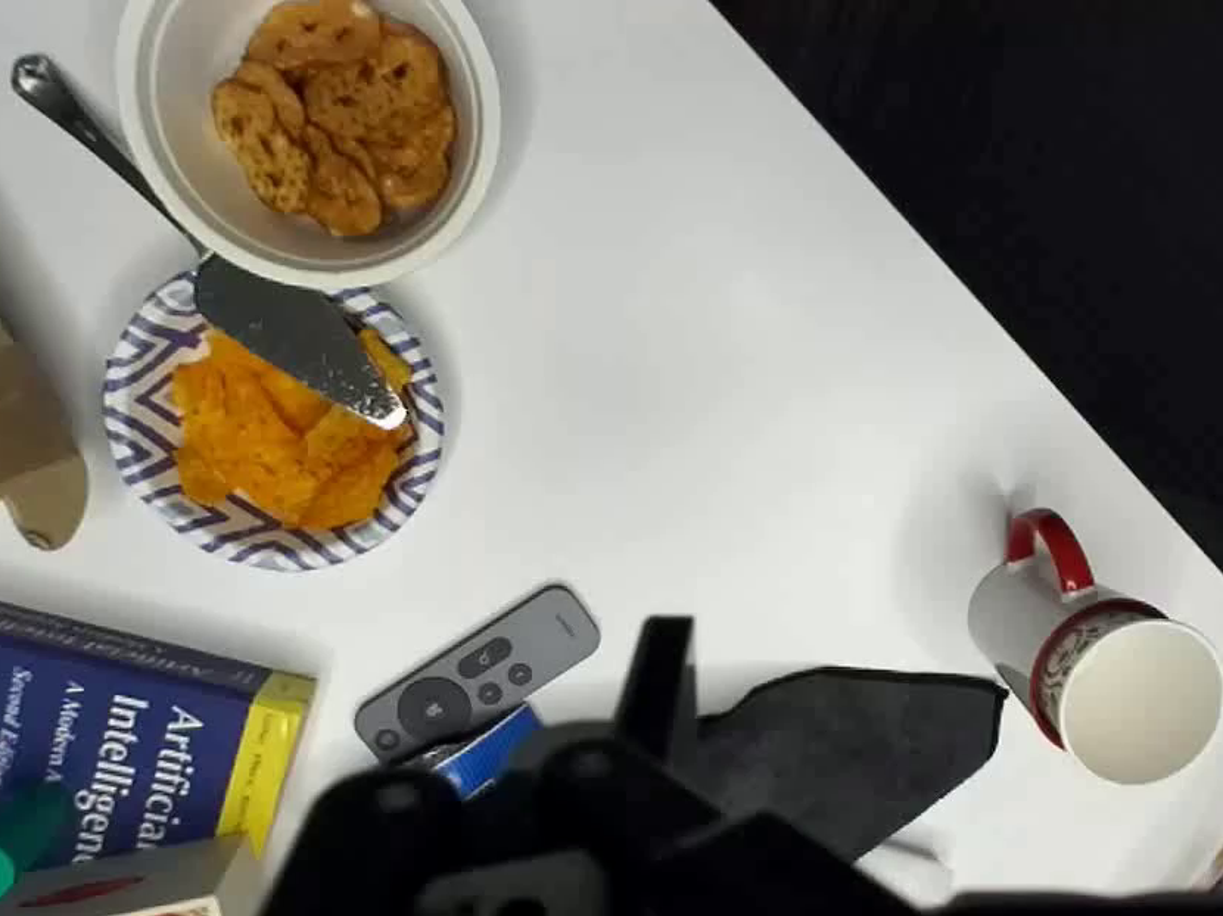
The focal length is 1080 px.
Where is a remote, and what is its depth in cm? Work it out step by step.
Position in the image: (535, 642)
Edges: (370, 747), (585, 611)
Span in the image = sqrt((585 - 370)^2 + (747 - 611)^2) = 254 px
Actual span ≈ 14.1 cm
Depth = focal length * actual span / span in the image = 1080 * 14.1 / 254 = 60.0 cm
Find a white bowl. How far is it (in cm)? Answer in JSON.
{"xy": [279, 248], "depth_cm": 49.0}
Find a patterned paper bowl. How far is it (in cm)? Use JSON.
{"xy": [233, 532], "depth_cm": 53.7}
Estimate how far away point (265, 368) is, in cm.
53.1
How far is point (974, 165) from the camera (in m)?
1.347
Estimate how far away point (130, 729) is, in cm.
53.6
